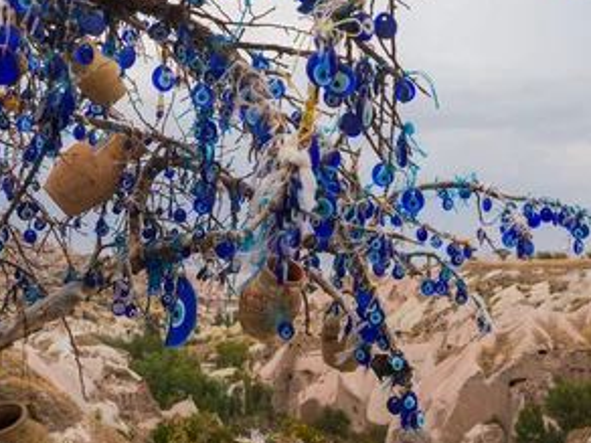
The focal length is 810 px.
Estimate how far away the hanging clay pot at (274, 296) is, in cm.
327.5
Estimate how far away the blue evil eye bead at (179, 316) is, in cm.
244.0
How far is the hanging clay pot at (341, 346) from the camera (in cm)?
416.2
